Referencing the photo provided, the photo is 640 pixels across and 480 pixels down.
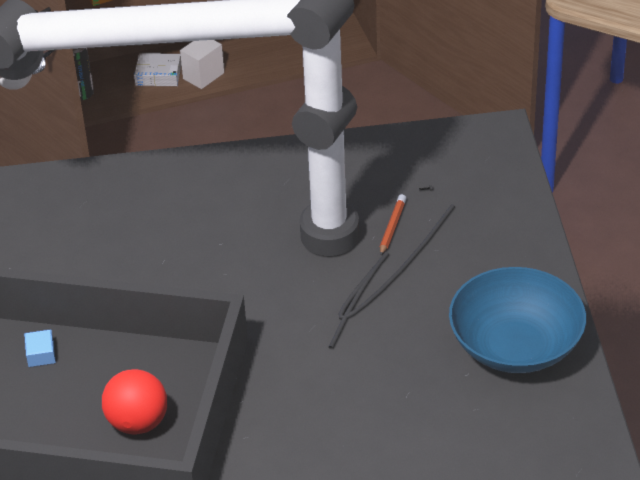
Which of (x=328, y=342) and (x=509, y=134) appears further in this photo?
(x=509, y=134)

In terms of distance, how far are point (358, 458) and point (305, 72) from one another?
1.429ft

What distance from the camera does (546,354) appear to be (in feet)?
7.112

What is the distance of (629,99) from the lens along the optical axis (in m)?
3.923

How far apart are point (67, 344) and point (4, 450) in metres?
0.230

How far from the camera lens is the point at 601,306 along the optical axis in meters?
3.502

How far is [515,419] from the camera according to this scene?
210.6 cm

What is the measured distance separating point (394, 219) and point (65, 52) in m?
1.123

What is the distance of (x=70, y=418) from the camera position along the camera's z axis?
83.70 inches

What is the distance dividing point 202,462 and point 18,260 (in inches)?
17.16

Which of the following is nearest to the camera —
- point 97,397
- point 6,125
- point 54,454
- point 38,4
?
point 54,454

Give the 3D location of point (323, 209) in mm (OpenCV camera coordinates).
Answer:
(4, -36, 2265)

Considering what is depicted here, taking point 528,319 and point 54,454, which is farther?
point 528,319

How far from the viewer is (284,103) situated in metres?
3.952

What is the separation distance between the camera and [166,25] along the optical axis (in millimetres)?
2093

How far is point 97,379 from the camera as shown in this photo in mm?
2167

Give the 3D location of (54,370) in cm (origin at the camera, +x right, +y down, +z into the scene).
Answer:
(-30.5, 15.0, 217.9)
